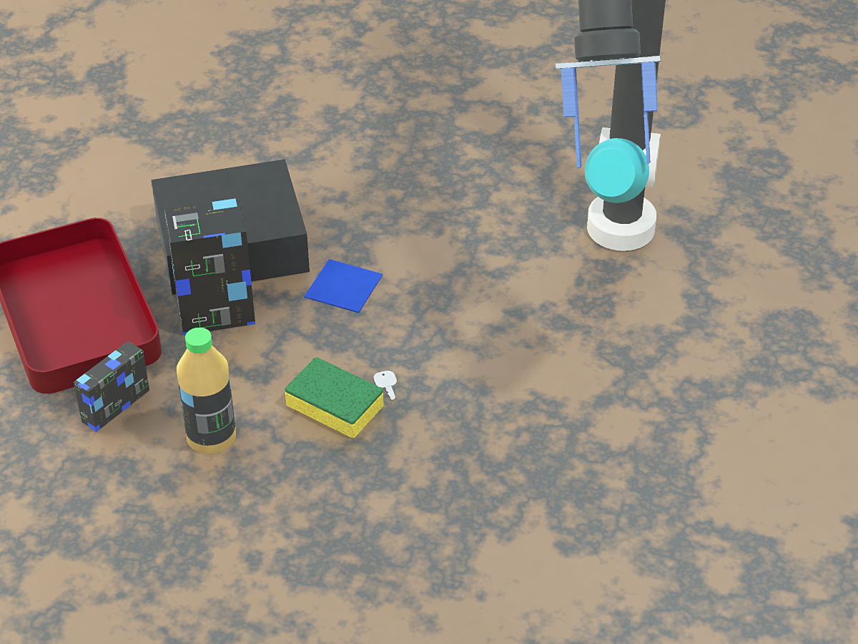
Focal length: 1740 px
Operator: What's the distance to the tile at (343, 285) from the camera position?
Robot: Approx. 233 cm
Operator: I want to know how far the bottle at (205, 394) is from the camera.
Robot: Approx. 205 cm
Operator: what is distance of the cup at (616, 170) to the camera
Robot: Approx. 189 cm
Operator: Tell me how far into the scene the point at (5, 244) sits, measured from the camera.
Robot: Approx. 235 cm
